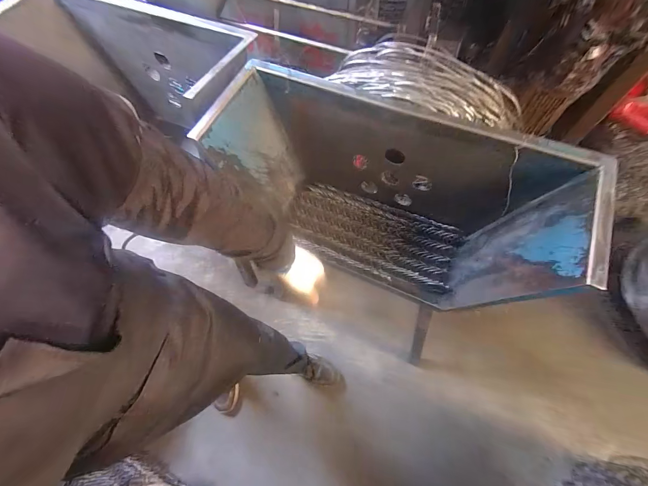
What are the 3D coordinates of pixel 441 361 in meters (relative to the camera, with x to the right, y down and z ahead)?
(0.489, 0.492, 1.246)

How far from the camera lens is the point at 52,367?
0.597 feet

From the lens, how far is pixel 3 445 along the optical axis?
0.179 metres

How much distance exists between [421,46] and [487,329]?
106.8cm

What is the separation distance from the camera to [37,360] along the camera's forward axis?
0.573ft

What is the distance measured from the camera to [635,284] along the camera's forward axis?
119.9 centimetres

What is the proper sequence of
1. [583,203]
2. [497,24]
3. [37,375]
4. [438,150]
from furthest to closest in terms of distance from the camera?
[497,24], [438,150], [583,203], [37,375]

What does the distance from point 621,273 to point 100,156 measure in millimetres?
1711

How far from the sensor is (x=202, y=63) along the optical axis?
86.2cm

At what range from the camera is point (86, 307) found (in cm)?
21.7

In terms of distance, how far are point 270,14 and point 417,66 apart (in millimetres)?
918

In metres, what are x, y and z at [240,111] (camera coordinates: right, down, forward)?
(-0.184, -0.288, 0.661)

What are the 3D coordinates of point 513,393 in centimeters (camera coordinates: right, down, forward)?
(73.5, 58.6, 116.7)

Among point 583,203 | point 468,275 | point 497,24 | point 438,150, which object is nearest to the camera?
point 583,203

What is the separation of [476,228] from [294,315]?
0.821 meters

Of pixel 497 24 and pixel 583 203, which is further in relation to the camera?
pixel 497 24

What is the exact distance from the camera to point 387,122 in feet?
2.086

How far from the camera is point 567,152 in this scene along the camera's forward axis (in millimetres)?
526

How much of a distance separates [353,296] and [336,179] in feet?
1.975

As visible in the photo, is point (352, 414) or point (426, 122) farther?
point (352, 414)

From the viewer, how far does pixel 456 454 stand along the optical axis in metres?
1.051

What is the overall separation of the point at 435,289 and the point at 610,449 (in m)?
0.902

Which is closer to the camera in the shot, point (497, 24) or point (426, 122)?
point (426, 122)
